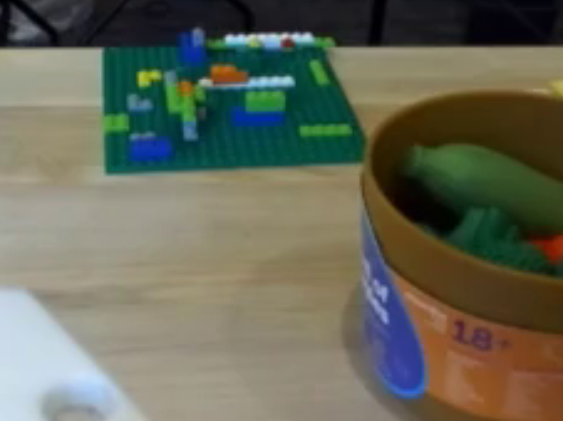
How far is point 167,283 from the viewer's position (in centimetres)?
45.2

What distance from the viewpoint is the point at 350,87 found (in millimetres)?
638

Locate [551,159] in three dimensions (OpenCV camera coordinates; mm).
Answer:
(124, -24, 433)

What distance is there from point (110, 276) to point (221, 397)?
0.096 metres

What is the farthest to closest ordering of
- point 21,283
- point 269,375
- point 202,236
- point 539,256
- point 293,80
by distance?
1. point 293,80
2. point 202,236
3. point 21,283
4. point 269,375
5. point 539,256

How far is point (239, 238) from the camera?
0.487m

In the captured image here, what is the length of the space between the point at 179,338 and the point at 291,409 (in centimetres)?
6.4

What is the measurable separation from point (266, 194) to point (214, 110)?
0.295 feet

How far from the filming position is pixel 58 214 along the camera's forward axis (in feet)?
1.606

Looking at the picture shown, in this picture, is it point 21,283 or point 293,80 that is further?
point 293,80

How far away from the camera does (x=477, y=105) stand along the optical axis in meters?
0.426

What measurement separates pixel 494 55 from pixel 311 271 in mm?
302

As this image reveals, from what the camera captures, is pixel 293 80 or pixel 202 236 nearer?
pixel 202 236

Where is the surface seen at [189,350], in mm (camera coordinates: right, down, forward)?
(-43, 65, 417)

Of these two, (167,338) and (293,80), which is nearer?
(167,338)

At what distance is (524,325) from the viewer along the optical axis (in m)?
0.331

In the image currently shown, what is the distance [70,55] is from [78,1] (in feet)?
6.883

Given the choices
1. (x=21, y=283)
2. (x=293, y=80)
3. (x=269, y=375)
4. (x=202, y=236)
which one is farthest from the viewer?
(x=293, y=80)

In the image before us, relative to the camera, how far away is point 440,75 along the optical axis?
25.92 inches

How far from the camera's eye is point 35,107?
1.917 feet

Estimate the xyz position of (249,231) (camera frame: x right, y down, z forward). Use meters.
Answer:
(-0.018, 0.011, 0.492)

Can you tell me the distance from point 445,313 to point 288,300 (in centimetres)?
12.1

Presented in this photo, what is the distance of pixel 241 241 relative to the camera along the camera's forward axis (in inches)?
19.10
